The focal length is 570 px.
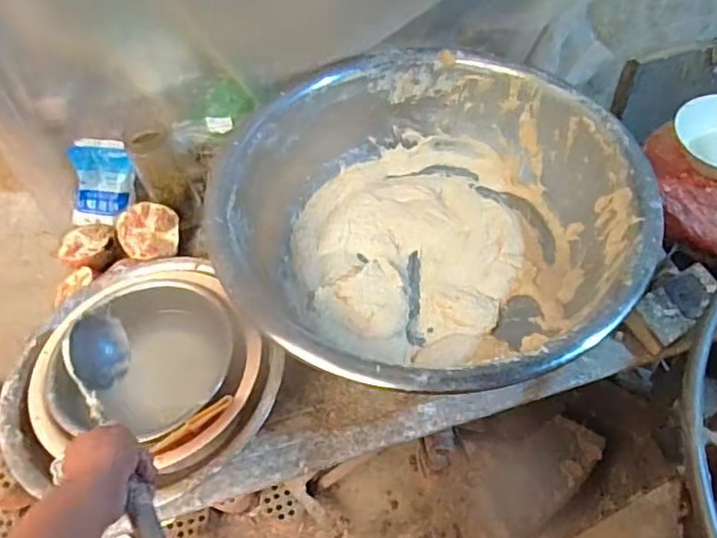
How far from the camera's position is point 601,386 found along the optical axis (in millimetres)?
1346

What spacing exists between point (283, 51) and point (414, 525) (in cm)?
103.4

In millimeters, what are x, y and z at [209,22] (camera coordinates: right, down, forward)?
(-219, -368, 868)

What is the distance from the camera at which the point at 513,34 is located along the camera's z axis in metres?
0.935

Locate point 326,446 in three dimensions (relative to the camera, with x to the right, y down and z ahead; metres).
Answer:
(-0.040, 0.233, 0.755)

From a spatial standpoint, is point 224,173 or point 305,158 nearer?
point 224,173

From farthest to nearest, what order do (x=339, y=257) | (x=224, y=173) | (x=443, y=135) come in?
(x=443, y=135) → (x=339, y=257) → (x=224, y=173)

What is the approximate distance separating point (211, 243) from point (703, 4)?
0.990m

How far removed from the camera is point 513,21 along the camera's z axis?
0.925 metres

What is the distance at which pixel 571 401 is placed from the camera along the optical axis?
1368 mm

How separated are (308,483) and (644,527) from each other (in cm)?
70.9

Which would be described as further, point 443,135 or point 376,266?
point 443,135

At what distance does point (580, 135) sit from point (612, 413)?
0.783 m

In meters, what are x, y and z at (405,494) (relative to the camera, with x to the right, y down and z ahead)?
(0.113, 0.526, 1.322)

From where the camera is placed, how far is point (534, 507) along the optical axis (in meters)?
1.212

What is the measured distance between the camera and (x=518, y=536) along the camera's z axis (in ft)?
4.006

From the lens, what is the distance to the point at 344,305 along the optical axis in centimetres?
83.3

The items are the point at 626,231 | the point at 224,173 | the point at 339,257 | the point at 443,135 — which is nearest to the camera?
the point at 626,231

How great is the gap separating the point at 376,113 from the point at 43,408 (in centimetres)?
65.3

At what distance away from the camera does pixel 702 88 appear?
1116 mm

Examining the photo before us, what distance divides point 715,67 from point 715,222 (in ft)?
1.503

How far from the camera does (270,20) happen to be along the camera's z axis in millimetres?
914

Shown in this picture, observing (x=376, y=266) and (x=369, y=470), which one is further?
(x=369, y=470)
